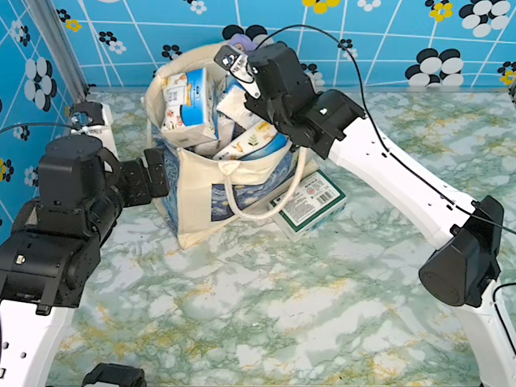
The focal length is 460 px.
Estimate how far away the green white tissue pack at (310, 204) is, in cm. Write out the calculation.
True span ≈ 14.4 cm
Edges: (286, 227), (333, 180)
Apparent span = √((333 − 286)² + (227 − 180)²) = 66 px
Depth = focal length × true span ÷ apparent span = 460 × 14.4 ÷ 66 = 100.4 cm
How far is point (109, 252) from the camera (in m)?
0.939
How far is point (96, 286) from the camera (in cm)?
89.8
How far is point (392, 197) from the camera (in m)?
0.570
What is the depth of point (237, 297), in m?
0.885
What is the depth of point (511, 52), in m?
1.152
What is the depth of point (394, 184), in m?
0.555
